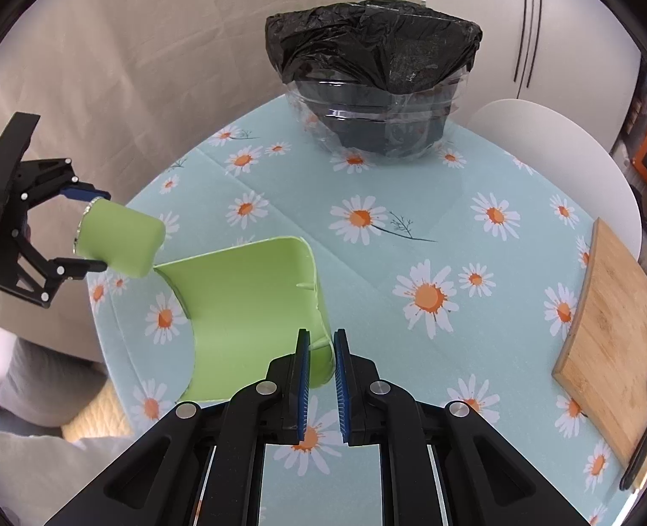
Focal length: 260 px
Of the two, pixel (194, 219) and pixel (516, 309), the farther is pixel (194, 219).
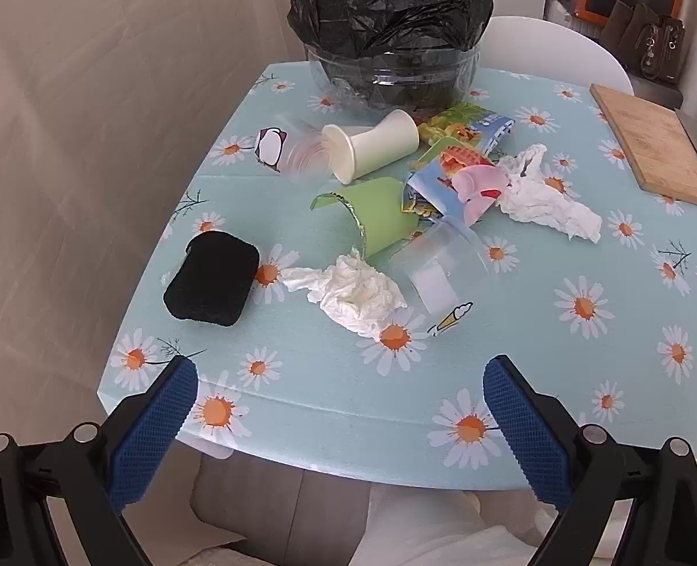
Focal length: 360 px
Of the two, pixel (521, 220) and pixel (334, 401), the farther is pixel (521, 220).
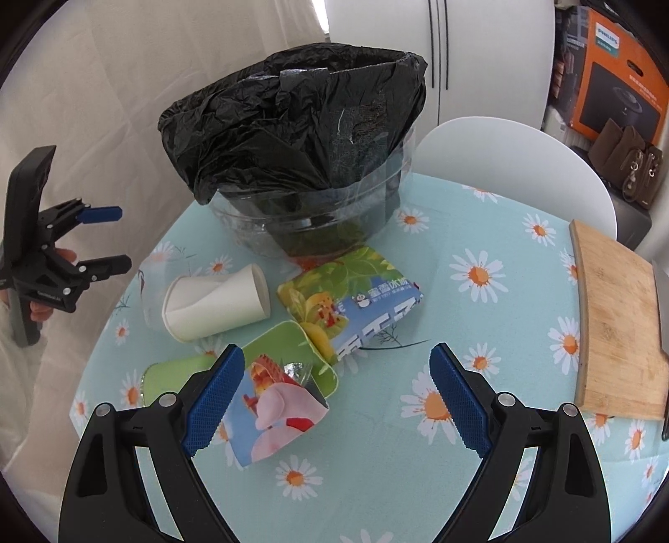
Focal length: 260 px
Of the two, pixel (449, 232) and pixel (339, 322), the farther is pixel (449, 232).
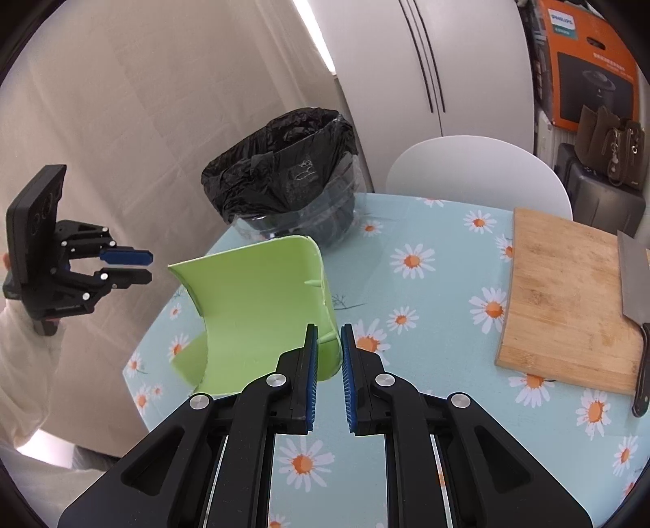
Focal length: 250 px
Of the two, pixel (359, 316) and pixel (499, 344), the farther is pixel (359, 316).
